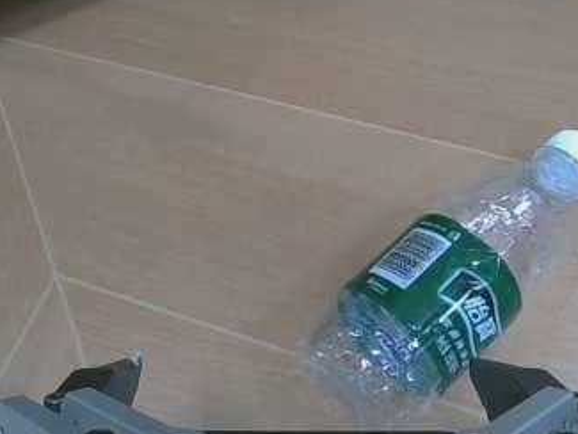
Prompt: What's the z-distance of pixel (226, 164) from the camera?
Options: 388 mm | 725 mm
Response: 388 mm

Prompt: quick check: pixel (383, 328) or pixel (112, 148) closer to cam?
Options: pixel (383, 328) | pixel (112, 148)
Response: pixel (383, 328)

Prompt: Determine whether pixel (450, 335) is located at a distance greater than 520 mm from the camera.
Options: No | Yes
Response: No

